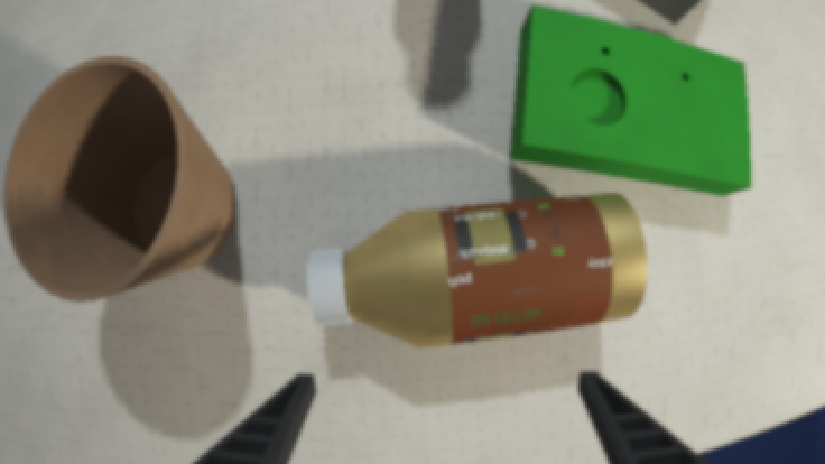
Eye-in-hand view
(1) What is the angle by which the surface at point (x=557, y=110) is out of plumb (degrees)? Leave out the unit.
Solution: 90
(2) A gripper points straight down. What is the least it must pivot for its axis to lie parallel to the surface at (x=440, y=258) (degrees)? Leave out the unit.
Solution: 76
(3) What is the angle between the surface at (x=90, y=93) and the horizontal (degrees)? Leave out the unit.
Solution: 81
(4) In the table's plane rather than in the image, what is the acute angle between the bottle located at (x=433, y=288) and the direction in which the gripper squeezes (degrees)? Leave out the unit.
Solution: 6
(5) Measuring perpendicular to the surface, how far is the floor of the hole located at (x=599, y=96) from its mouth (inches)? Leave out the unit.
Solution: 0.2
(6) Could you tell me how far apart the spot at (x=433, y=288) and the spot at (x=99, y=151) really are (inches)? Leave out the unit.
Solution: 6.2
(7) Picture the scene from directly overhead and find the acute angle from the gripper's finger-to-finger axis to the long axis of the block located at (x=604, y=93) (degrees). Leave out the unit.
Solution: 7
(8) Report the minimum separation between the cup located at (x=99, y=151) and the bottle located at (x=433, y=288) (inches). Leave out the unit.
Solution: 1.6
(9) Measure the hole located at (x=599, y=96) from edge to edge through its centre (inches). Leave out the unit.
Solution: 1.1
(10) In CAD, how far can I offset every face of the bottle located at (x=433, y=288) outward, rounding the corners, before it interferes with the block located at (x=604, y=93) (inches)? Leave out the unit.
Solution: 0.6
